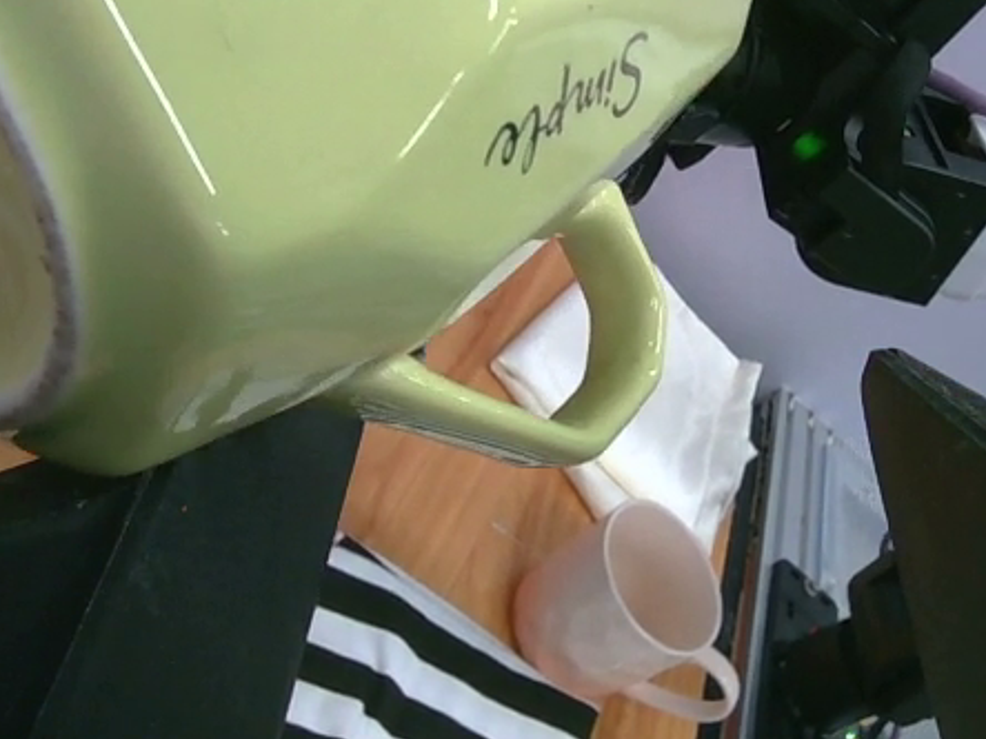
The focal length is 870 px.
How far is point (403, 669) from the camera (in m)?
0.423
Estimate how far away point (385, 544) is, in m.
0.472
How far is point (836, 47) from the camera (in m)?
0.272
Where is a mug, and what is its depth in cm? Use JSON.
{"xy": [620, 609], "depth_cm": 44.0}
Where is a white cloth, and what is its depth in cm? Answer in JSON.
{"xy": [680, 458], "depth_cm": 67.3}
